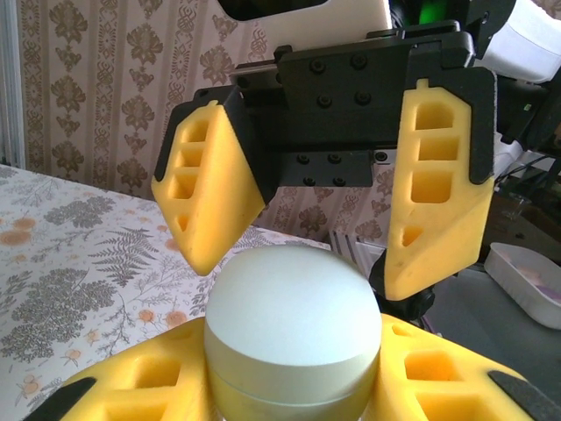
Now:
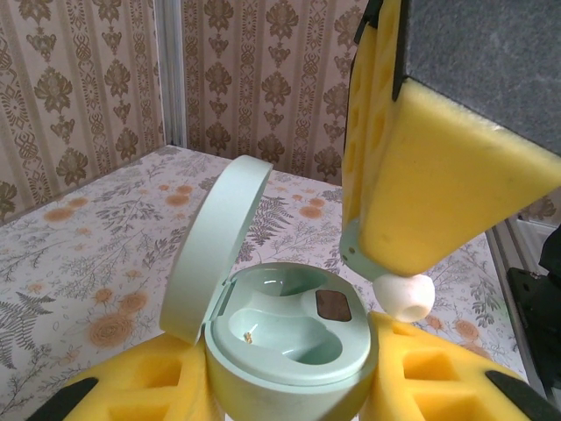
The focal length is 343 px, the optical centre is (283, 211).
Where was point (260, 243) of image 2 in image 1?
[123, 284]
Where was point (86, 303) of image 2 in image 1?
out of view
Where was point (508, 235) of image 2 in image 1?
[349, 253]
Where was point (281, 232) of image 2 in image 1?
[146, 269]
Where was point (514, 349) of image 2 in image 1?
hidden
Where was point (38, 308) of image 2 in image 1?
out of view
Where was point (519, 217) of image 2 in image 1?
[357, 239]
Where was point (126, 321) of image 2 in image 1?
out of view
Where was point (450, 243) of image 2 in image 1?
moved
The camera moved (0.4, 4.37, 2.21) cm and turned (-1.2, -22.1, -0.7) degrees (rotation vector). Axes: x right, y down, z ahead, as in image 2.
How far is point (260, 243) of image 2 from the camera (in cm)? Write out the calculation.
Match in image 1: (123, 284)
Lens distortion: small
Corrected for the turn = (123, 284) rotated by (1.2, 22.1, 0.7) degrees = (265, 269)
Shift in y = 269 - 243 = 26 px
Pixels from centre = 269 - 211 = 58 px
Depth = (focal length × move down - pixels from centre × move ahead) / shift = (343 × 4.37 - 58 × 2.21) / 26 = (1498.91 - 128.18) / 26 = 1370.73 / 26 = 52.7 cm
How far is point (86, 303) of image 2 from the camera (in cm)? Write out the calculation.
Match in image 1: out of view, so can't triangulate
Estimated depth ≈ 39.0 cm
